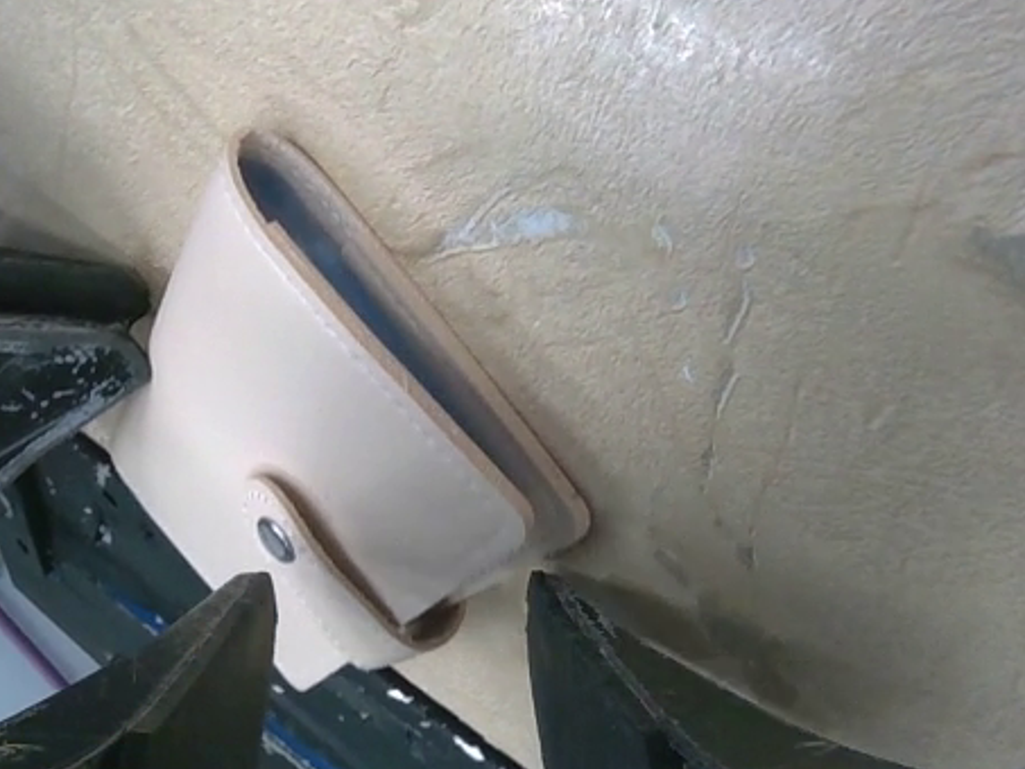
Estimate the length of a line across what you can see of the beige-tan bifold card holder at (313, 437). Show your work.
Actual size ≈ 8.1 cm
Edges: (176, 265), (459, 621)
Size in pixels = √((459 − 176)² + (621 − 265)²) = 455 px
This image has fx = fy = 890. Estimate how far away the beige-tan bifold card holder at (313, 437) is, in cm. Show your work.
Distance from the camera = focal length × actual size ÷ size in pixels = 890 × 8.1 ÷ 455 = 15.8 cm
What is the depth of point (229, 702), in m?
0.112
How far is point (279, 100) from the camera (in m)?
0.134
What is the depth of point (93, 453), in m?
0.253
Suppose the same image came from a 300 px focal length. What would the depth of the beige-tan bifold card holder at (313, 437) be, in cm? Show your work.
Distance from the camera = focal length × actual size ÷ size in pixels = 300 × 8.1 ÷ 455 = 5.3 cm
